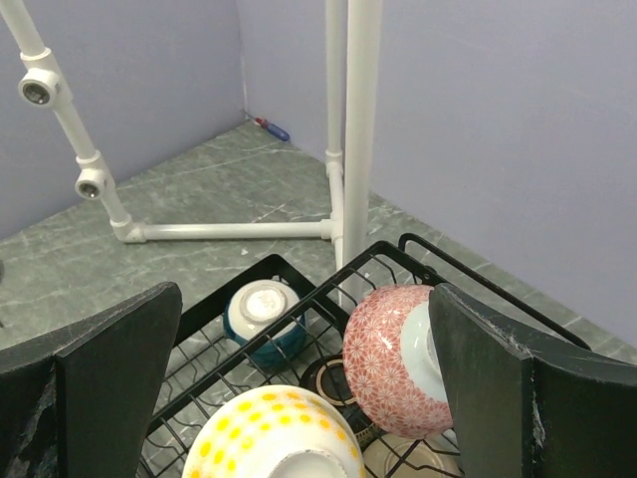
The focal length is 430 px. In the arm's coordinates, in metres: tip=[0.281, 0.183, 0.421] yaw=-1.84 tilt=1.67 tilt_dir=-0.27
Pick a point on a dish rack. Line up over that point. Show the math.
Dish rack: at (212, 373)
Going straight down, the gripper lands at: (313, 440)
Error right in the picture: about -0.073 m
Error up in the picture: about 0.058 m
Picture right, in the arm's axes = (cos(yaw), sin(yaw)) = (cos(-1.84), sin(-1.84)) = (-0.266, -0.964)
Picture up, in the arm's axes = (-sin(yaw), cos(yaw)) = (0.964, -0.266)
Move = error right * picture right + error up * picture up = -0.073 * (-0.266, -0.964) + 0.058 * (0.964, -0.266) = (0.075, 0.055) m
New position = tip + move = (0.281, 0.183) + (0.075, 0.055) = (0.356, 0.238) m
Distance to move = sqrt(0.075^2 + 0.055^2) = 0.093 m
Lined up before the move (within 0.02 m)? 0.093 >= 0.02, so no
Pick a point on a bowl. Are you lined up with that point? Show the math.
Bowl: at (393, 375)
Going straight down, the gripper lands at: (313, 440)
Error right in the picture: about 0.052 m
Error up in the picture: about 0.048 m
Picture right, in the arm's axes = (cos(yaw), sin(yaw)) = (cos(-1.84), sin(-1.84)) = (-0.266, -0.964)
Picture up, in the arm's axes = (-sin(yaw), cos(yaw)) = (0.964, -0.266)
Move = error right * picture right + error up * picture up = 0.052 * (-0.266, -0.964) + 0.048 * (0.964, -0.266) = (0.032, -0.063) m
New position = tip + move = (0.281, 0.183) + (0.032, -0.063) = (0.313, 0.120) m
Distance to move = sqrt(0.032^2 + (-0.063)^2) = 0.071 m
Lined up (within 0.02 m)? 0.071 >= 0.02, so no
